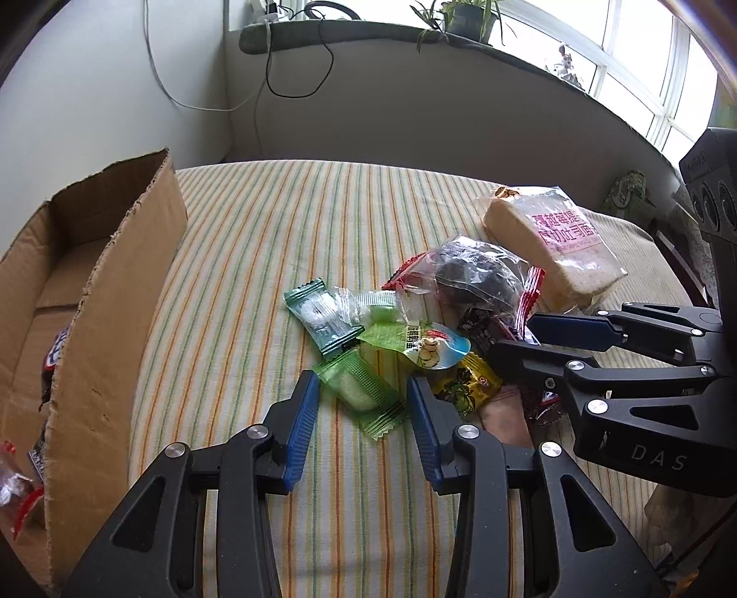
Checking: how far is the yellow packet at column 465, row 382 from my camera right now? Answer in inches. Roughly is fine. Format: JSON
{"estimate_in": 5}
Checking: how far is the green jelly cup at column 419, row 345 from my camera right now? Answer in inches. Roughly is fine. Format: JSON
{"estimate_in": 5}
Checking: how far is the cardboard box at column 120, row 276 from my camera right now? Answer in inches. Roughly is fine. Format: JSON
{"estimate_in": 4}
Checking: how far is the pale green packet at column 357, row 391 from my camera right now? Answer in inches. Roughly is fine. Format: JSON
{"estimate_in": 5}
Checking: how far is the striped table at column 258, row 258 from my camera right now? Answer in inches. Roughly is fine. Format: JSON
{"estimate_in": 6}
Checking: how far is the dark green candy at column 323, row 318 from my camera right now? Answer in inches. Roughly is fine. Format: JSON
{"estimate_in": 5}
